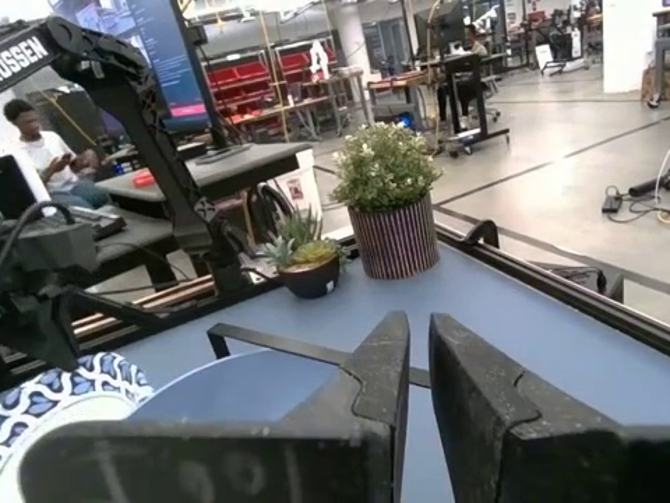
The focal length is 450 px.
[request] the depth at the spot at (452, 366)?
[reply] 0.3 feet
[request] Pick the nearer of the spot at (268, 116) and the spot at (646, 130).
[reply] The spot at (646, 130)
[request] Depth of the spot at (95, 350) from the viewer?
[reply] 2.4 feet
[request] Report the depth value at the spot at (318, 102).
[reply] 16.9 feet
